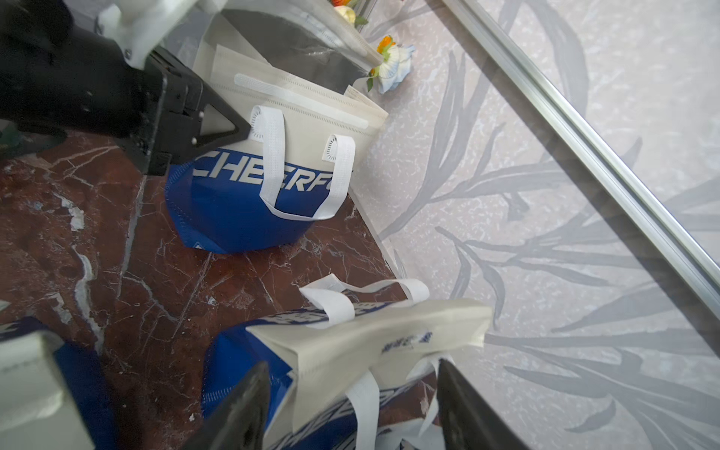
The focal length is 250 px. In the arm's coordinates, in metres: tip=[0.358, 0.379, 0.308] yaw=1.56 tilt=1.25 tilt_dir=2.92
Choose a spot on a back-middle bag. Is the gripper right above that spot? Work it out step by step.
Back-middle bag: pixel (390, 342)
Going straight down, the gripper lands at: (307, 391)
Error right in the picture ≈ 0.058 m
Error up in the picture ≈ 0.034 m
Picture right, in the arm's axes = (cos(yaw), sin(yaw)) = (cos(1.56), sin(1.56)) = (0.011, 1.000)
Picture up, in the arm's axes = (-sin(yaw), cos(yaw)) = (-1.000, 0.011)
Move = error right × picture right + error up × picture up = 0.058 × (0.011, 1.000) + 0.034 × (-1.000, 0.011) = (-0.033, 0.058) m
Goal = tip + move = (0.358, 0.379) + (-0.033, 0.058) = (0.325, 0.437) m
Distance to move = √((-0.033)² + 0.058²) = 0.067 m
Lined up (within 0.02 m)? 0.067 ≥ 0.02, so no
